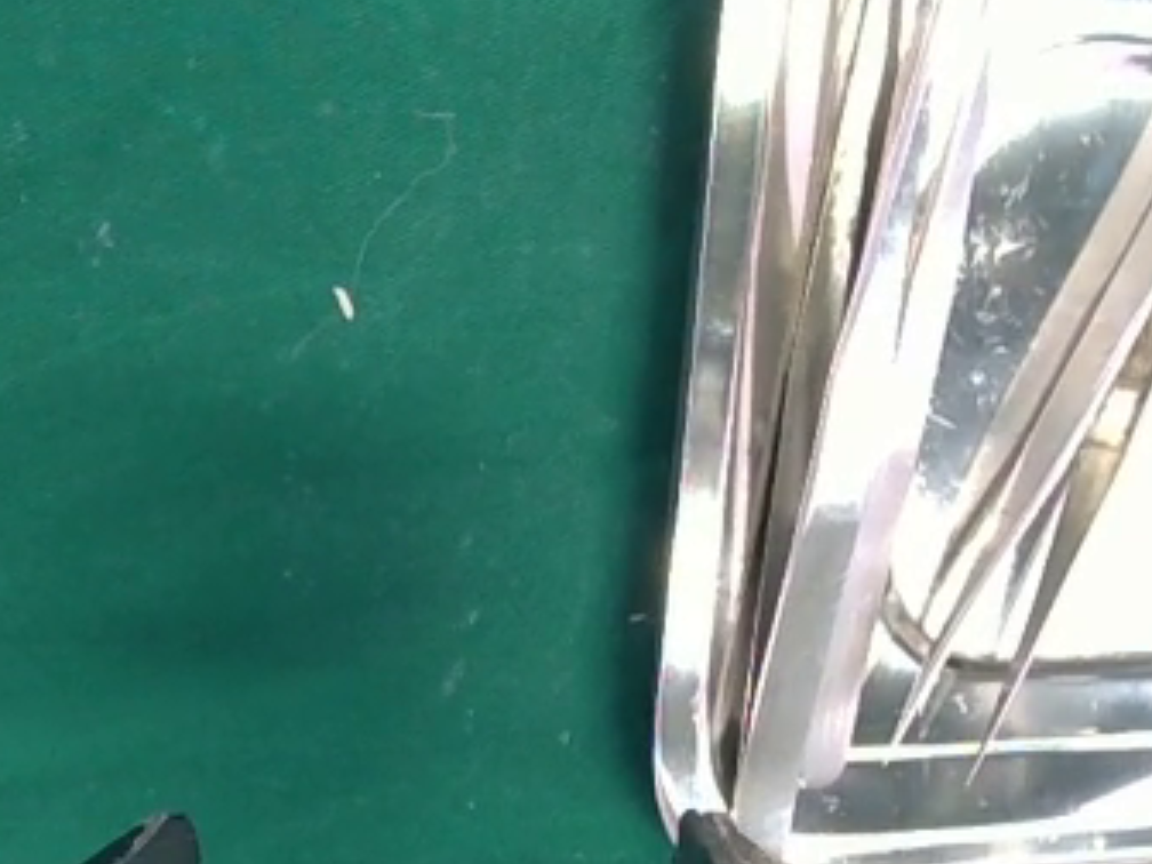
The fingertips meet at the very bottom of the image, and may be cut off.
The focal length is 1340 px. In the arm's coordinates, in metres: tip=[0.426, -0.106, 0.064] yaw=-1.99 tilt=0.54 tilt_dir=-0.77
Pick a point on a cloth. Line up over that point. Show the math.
Cloth: at (46, 262)
Going straight down, the gripper lands at: (388, 676)
Error right in the picture ≈ -0.040 m
Error up in the picture ≈ 0.058 m
Picture right, in the arm's axes = (cos(yaw), sin(yaw)) = (cos(-1.99), sin(-1.99)) = (-0.407, -0.913)
Picture up, in the arm's axes = (-sin(yaw), cos(yaw)) = (0.913, -0.407)
Move = error right · picture right + error up · picture up = -0.040 · (-0.407, -0.913) + 0.058 · (0.913, -0.407) = (0.069, 0.013) m
Goal = tip + move = (0.426, -0.106) + (0.069, 0.013) = (0.495, -0.093) m
Length of the move = √(0.069² + 0.013²) = 0.070 m
Lined up before the move (within 0.02 m)? 0.070 ≥ 0.02, so no
